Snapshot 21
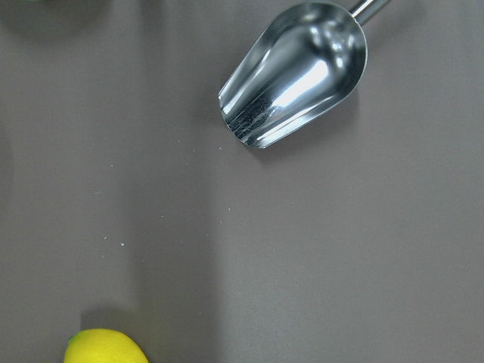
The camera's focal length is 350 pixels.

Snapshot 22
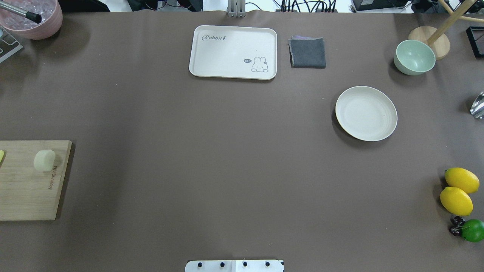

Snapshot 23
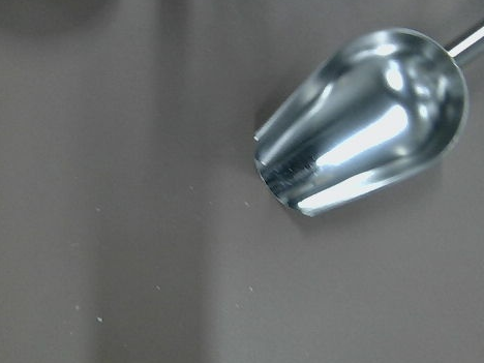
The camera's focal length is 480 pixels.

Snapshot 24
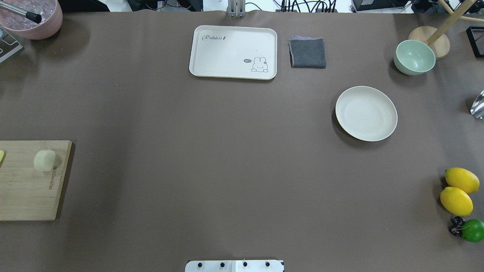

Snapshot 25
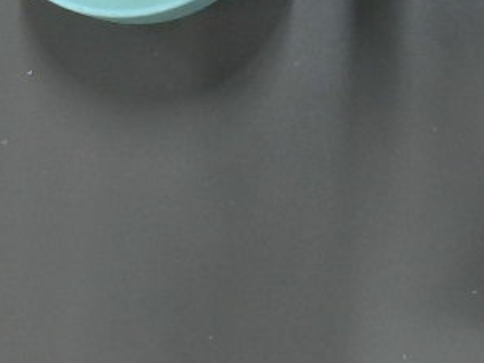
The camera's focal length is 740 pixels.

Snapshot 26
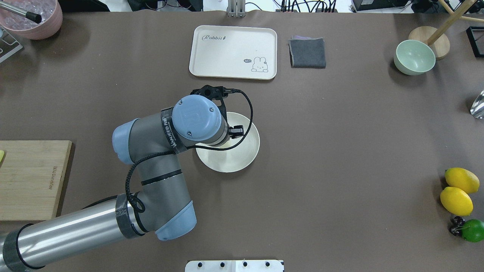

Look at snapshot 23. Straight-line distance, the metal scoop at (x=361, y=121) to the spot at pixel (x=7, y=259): 28.6 centimetres.
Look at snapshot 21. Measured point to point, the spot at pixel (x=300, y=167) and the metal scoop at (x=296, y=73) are 9.1 centimetres apart.
